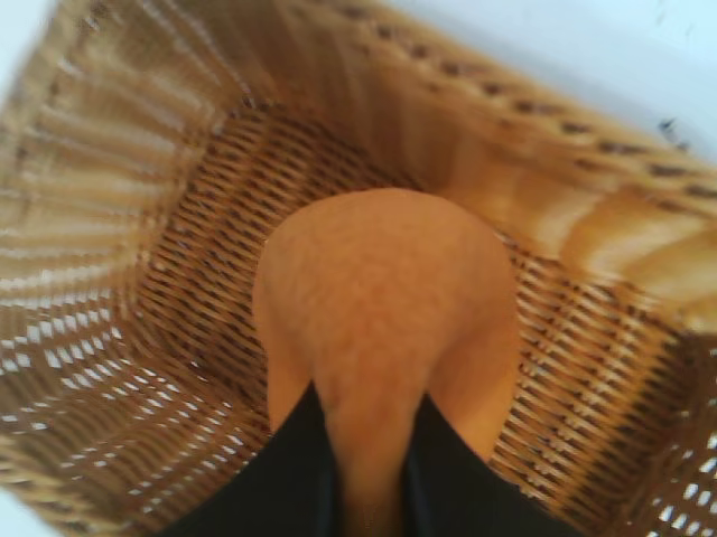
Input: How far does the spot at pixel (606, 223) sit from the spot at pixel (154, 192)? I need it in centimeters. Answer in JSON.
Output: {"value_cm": 17.2}
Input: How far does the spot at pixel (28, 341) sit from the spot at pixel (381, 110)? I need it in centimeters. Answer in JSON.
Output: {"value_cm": 15.5}
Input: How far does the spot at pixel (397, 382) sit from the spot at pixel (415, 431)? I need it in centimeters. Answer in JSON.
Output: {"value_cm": 0.9}
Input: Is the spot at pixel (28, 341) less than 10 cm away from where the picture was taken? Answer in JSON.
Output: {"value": false}
